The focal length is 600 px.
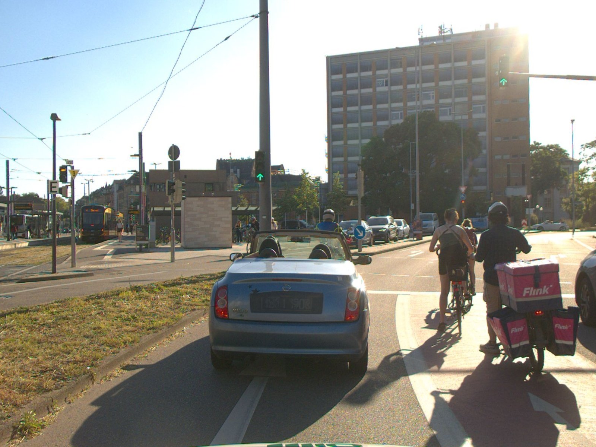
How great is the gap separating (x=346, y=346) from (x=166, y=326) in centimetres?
321

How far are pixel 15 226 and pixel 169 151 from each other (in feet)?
133

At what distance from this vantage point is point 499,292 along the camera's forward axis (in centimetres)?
728

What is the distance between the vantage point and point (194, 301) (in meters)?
10.2

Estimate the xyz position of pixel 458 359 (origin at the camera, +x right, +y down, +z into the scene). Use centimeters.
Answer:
(187, 151, 707)

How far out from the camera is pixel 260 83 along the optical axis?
16473 mm

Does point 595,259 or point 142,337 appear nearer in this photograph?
point 142,337

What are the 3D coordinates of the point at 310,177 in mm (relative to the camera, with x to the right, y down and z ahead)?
(1149, -3981, 54198)

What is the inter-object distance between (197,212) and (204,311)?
82.5 feet

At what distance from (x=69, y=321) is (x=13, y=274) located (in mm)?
13192

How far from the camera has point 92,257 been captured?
26.5m

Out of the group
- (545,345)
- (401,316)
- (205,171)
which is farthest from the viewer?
(205,171)

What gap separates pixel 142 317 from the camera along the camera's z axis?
8466 mm

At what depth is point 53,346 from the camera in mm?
6702

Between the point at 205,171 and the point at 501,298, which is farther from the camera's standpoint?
the point at 205,171

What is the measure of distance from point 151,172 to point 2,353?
66009mm

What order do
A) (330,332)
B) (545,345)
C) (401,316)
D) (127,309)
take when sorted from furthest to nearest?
(401,316) > (127,309) > (545,345) > (330,332)

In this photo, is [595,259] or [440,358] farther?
[595,259]

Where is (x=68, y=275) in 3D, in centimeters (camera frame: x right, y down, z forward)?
(-686, 148, 1782)

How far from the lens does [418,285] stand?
14567mm

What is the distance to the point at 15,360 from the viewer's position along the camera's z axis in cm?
609

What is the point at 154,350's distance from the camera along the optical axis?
23.2 feet

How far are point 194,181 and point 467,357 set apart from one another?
219 feet
